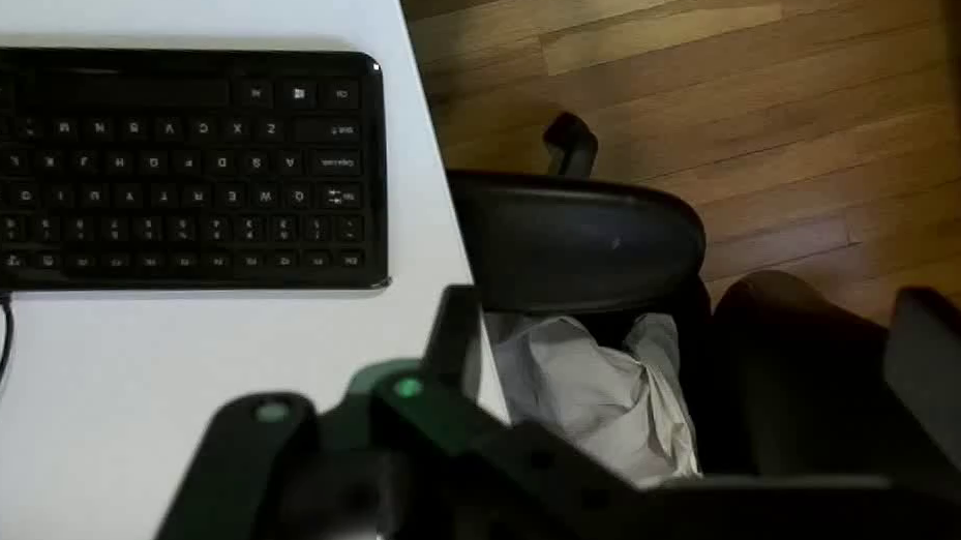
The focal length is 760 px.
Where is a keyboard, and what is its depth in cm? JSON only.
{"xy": [88, 169], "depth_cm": 42.7}
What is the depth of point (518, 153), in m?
1.178
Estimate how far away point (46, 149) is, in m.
0.426
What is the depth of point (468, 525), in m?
0.095
